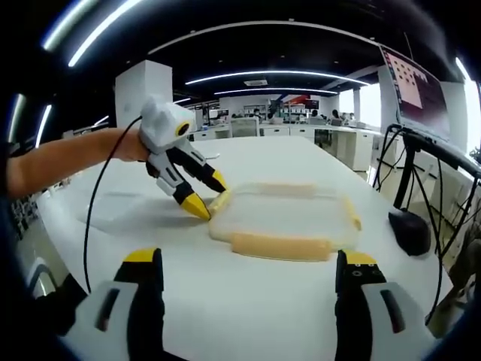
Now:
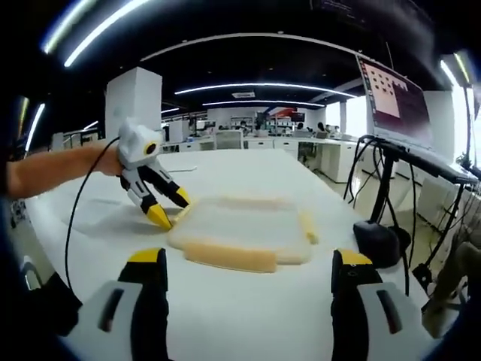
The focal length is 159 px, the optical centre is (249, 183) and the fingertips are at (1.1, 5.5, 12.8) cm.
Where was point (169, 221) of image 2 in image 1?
[208, 211]
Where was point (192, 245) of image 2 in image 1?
[238, 236]
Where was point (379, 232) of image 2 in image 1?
[412, 219]
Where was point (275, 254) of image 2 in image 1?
[328, 241]
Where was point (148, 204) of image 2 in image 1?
[183, 193]
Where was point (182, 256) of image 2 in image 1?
[228, 249]
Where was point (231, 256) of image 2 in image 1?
[280, 246]
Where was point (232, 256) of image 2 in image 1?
[282, 245]
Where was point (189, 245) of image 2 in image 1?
[235, 236]
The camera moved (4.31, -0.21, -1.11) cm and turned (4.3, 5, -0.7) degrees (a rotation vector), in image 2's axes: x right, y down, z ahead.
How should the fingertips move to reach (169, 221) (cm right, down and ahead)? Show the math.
Match in image 1: (208, 211)
Lens distortion: too large to triangulate
Depth by eye: about 22.8 cm
Right of the camera: about -12.9 cm
Down from the camera: about 6.1 cm
From the fingertips = (right, down, depth) - fingertips = (-12.9, 6.1, 22.8) - (1.1, 5.5, 12.8) = (-14.0, 0.6, 10.0) cm
Between the fingers? no
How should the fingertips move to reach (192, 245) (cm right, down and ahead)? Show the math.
Match in image 1: (238, 236)
Lens distortion: too large to triangulate
Depth by eye: about 18.8 cm
Right of the camera: about -7.4 cm
Down from the camera: about 8.2 cm
From the fingertips = (right, down, depth) - fingertips = (-7.4, 8.2, 18.8) - (1.1, 5.5, 12.8) = (-8.5, 2.7, 6.0) cm
Between the fingers? no
